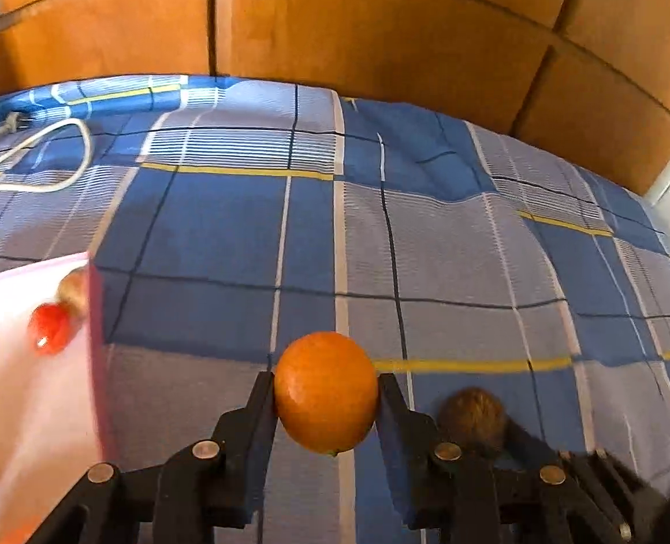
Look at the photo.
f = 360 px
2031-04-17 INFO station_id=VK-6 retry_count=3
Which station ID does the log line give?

The log line gives the station ID as VK-6.

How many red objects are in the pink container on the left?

One

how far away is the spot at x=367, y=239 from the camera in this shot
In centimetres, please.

The spot at x=367, y=239 lies at roughly 25.7 cm from the camera.

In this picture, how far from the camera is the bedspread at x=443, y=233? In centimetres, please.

In camera coordinates, the bedspread at x=443, y=233 has a depth of 27.6 cm.

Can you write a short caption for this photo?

A black gripper holds a round orange object above a blue and grey plaid cloth.

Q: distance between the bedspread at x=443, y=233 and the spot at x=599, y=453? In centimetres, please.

distance from the bedspread at x=443, y=233 to the spot at x=599, y=453 is roughly 20.0 cm

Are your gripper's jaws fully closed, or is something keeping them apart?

They are closed on a round orange object, which keeps them apart.

